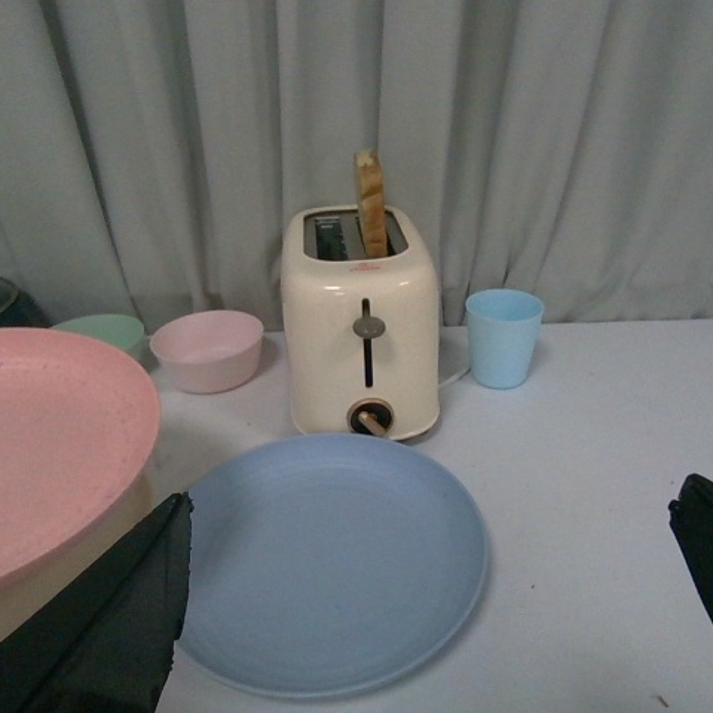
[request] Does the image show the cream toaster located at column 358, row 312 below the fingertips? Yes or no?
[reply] No
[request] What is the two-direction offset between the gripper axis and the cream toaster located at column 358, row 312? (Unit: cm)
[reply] Left: 1.1 centimetres and down: 12.2 centimetres
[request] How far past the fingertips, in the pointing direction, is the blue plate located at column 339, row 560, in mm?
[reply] Approximately 216 millimetres
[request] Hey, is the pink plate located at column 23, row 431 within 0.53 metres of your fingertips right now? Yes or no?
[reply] Yes
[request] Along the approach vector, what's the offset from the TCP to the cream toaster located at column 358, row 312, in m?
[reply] Approximately 0.334 metres
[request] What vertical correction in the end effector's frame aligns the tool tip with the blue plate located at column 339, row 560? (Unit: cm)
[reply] Down: 26.0 centimetres
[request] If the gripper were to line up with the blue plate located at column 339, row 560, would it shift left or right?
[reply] Left
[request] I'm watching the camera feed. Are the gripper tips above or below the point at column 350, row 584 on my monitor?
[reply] Above
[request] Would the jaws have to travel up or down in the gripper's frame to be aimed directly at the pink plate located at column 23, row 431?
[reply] Down
